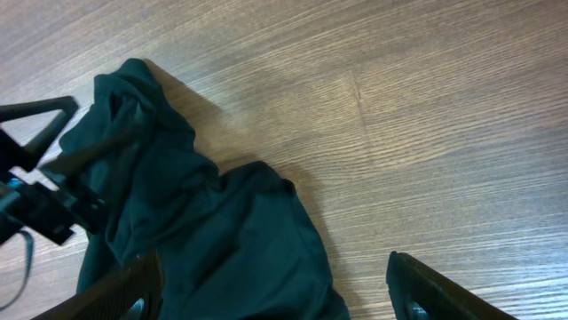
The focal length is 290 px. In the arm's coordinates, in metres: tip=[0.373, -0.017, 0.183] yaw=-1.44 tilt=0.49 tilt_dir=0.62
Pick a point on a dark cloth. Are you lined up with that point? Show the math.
Dark cloth: at (225, 226)
Spot straight below the gripper: (331, 195)
Gap right in the picture ≈ -0.106 m
Gap up in the picture ≈ -0.033 m
Picture right, in the arm's axes = (cos(yaw), sin(yaw)) = (cos(-1.44), sin(-1.44)) = (0.130, -0.991)
Picture up, in the arm's axes = (-sin(yaw), cos(yaw)) = (0.991, 0.130)
Move = gap right · picture right + gap up · picture up = -0.106 · (0.130, -0.991) + (-0.033) · (0.991, 0.130) = (-0.046, 0.101) m
New position = tip + move = (0.373, -0.017) + (-0.046, 0.101) = (0.327, 0.084) m
Distance to move = √((-0.046)² + 0.101²) = 0.111 m
Lined up (within 0.02 m)? 0.111 ≥ 0.02, so no
